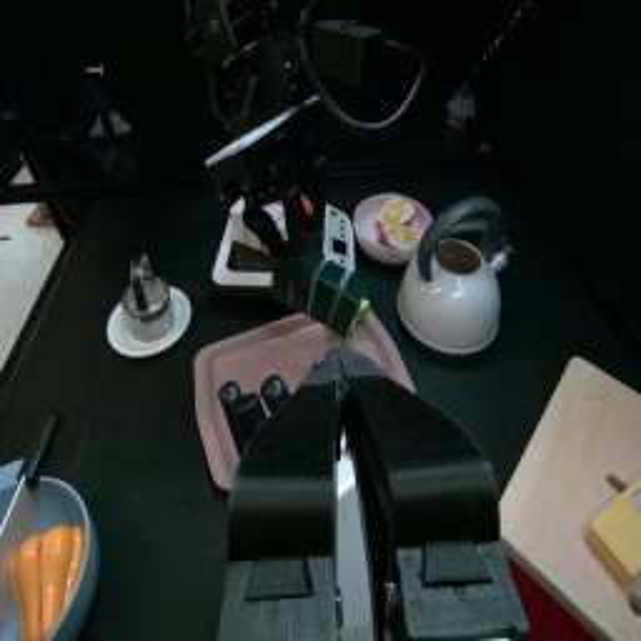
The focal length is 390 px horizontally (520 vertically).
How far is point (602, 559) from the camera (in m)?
0.205
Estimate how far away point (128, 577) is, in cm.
30.1
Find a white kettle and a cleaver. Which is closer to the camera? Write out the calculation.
White kettle: at (459, 289), depth ≈ 42.4 cm
Cleaver: at (13, 514), depth ≈ 27.3 cm
Depths: 27.3 < 42.4
Closer: cleaver
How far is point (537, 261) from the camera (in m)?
0.561
